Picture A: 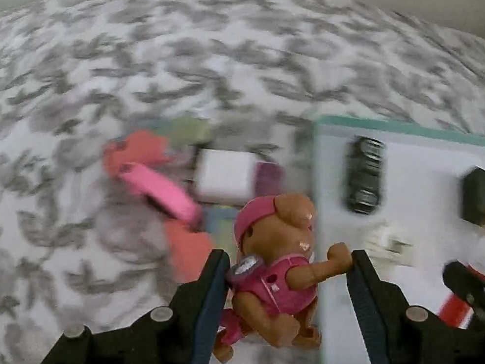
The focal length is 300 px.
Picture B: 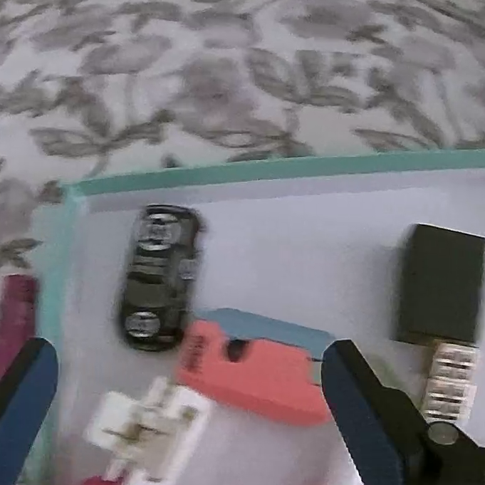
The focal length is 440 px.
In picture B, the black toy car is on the left.
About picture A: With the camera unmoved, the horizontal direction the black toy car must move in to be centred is left.
